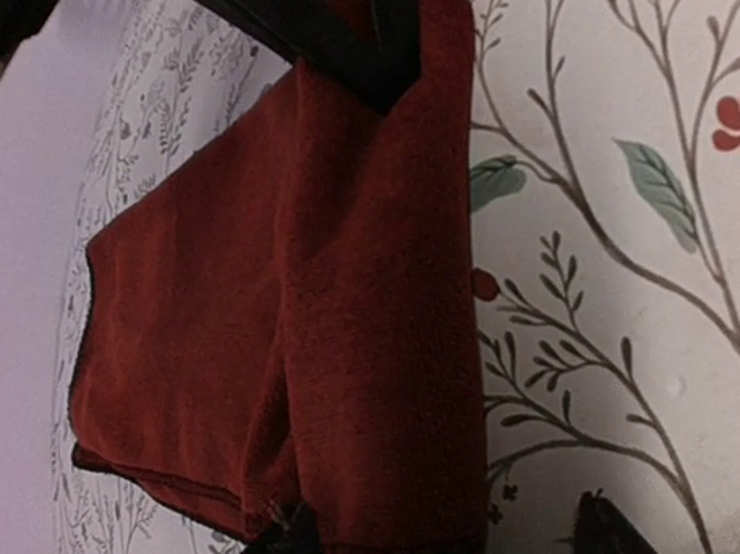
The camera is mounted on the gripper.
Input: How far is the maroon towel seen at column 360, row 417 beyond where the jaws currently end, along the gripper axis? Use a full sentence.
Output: Ignoring sideways offset, the maroon towel seen at column 360, row 417 is ahead of the fingertips along the tool axis by 1.4 cm.
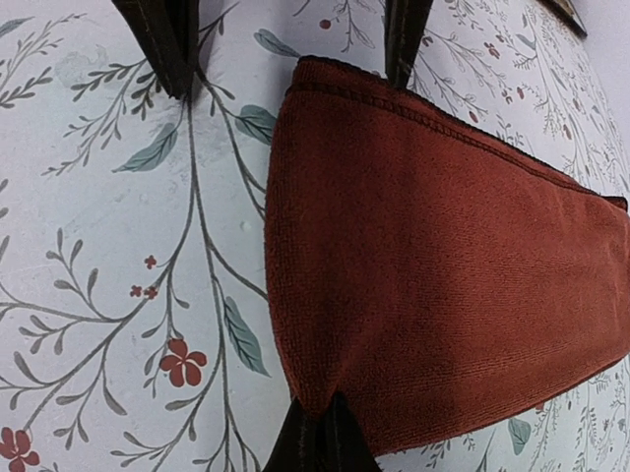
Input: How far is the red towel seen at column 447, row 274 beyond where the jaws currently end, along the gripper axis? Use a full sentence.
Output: Ignoring sideways offset, the red towel seen at column 447, row 274 is ahead of the fingertips along the tool axis by 5.1 cm.
